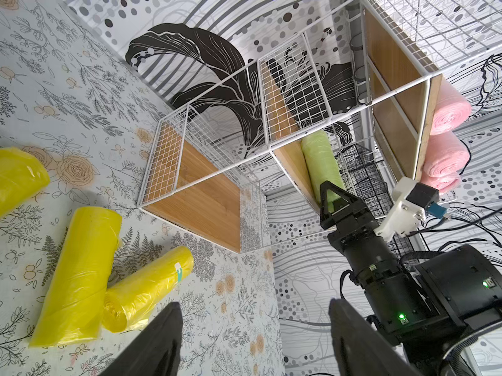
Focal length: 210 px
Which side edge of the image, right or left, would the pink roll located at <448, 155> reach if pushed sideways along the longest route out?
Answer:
Left
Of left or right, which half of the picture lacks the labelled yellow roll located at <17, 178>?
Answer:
Right
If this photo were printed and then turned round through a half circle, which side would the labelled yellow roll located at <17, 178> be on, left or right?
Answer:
Right
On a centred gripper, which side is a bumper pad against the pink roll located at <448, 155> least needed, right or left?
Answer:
Left
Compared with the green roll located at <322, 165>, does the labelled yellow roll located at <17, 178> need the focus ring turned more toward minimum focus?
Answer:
Yes
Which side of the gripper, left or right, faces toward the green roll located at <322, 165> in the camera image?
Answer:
Right
